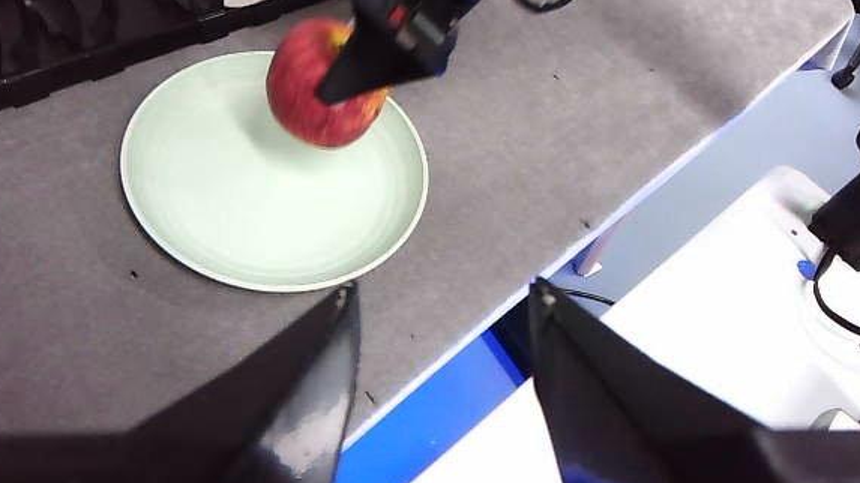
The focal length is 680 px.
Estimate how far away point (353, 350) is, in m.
0.12
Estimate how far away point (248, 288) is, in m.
0.41
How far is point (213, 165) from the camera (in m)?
0.46
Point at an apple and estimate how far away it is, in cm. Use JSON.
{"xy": [297, 86], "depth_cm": 41.7}
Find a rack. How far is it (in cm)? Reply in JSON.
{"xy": [89, 15], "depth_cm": 49.5}
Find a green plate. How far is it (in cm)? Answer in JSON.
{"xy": [240, 210], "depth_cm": 44.8}
